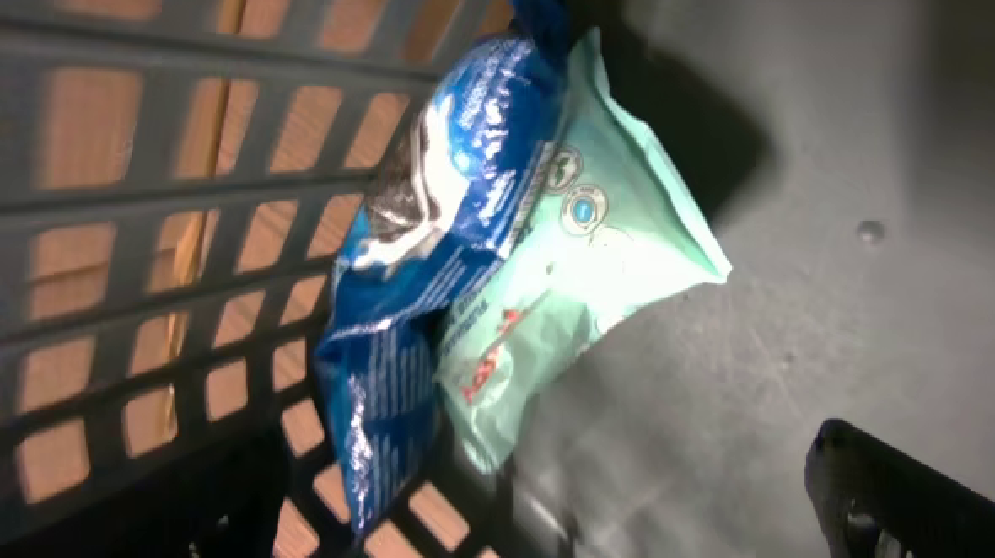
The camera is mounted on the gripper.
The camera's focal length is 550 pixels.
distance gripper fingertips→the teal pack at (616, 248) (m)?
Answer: 0.061 metres
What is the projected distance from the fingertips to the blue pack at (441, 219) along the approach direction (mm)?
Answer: 66 millimetres
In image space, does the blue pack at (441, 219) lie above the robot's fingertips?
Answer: yes
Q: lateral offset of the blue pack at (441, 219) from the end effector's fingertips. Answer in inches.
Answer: 1.1 inches left
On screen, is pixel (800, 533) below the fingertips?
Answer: yes
